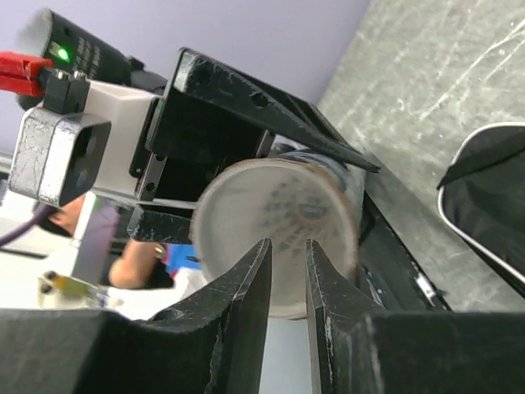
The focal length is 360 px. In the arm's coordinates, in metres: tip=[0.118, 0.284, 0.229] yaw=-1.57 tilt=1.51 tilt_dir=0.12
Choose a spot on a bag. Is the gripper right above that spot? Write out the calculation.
Bag: pixel (511, 198)
Spot straight below the gripper: right of the image
Offset right in the image ≈ -0.003 m
Offset up in the image ≈ 0.088 m
Image right, in the arm's axes = (cos(yaw), sin(yaw)) = (cos(-1.57), sin(-1.57)) = (0.001, -1.000)
Image up, in the arm's axes = (-sin(yaw), cos(yaw)) = (1.000, 0.001)
Move = offset right × image right + offset up × image up = -0.003 × (0.001, -1.000) + 0.088 × (1.000, 0.001) = (0.088, 0.003) m
Goal = tip + move = (0.118, 0.284) + (0.088, 0.003) = (0.206, 0.287) m
Distance to move = √(0.088² + 0.003²) = 0.088 m
Lined up (within 0.02 m)? 0.088 ≥ 0.02, so no
